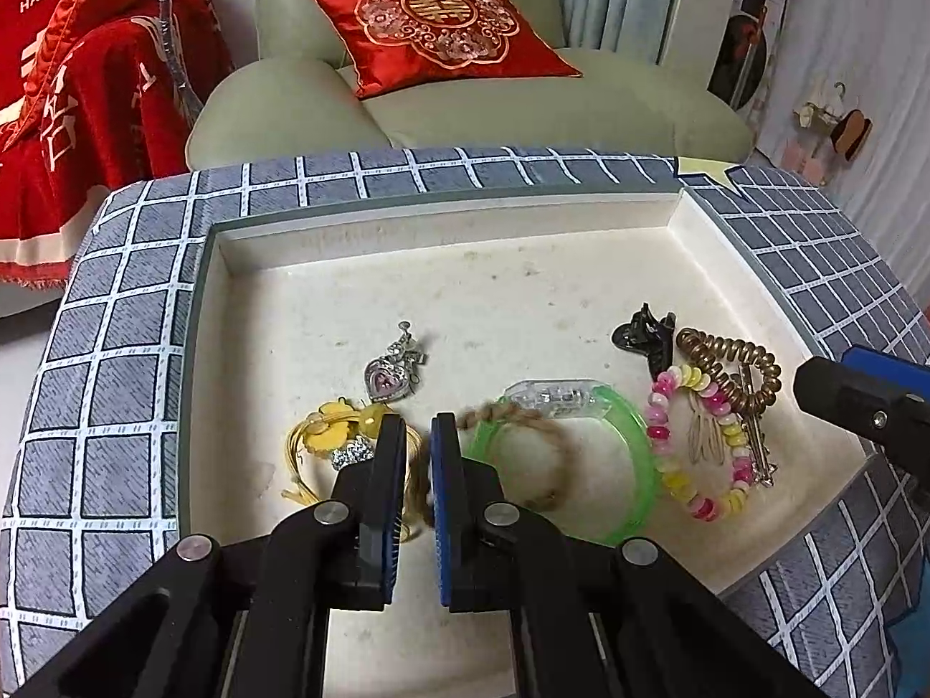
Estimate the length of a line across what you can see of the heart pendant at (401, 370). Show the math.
Actual span: about 2.0 cm
Edge pixels: (381, 355), (419, 384)
Apparent span = sqrt((419 - 381)^2 + (384 - 355)^2) = 48 px
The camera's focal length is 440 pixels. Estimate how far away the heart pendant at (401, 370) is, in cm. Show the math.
Depth = focal length * actual span / apparent span = 440 * 2.0 / 48 = 18.3 cm
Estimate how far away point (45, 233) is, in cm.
55.7
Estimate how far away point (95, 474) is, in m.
0.14
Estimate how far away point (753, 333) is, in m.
0.21
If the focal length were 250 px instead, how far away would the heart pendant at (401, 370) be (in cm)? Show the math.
Depth = focal length * actual span / apparent span = 250 * 2.0 / 48 = 10.4 cm
